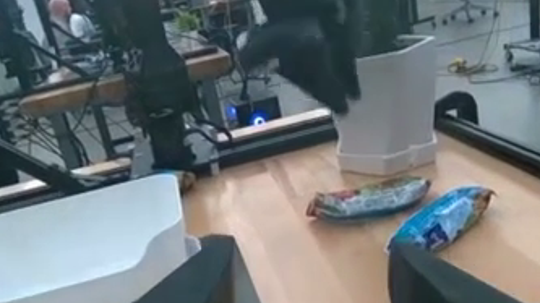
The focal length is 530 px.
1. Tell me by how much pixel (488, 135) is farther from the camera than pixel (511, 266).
25.0 centimeters
